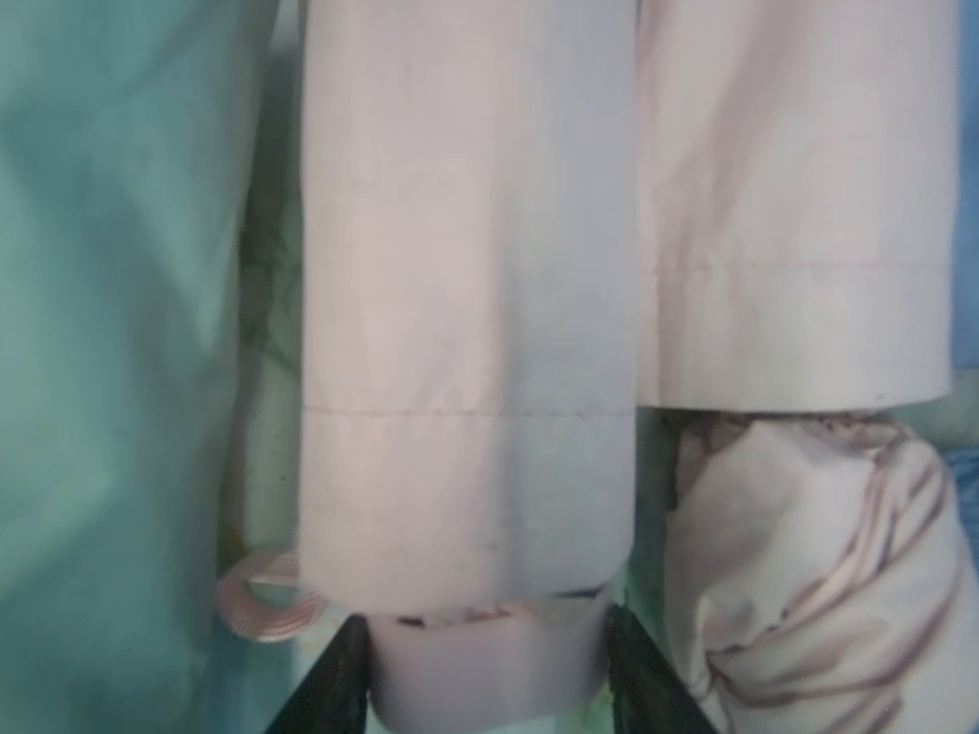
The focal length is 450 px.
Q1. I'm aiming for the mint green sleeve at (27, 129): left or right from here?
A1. I'm going with left.

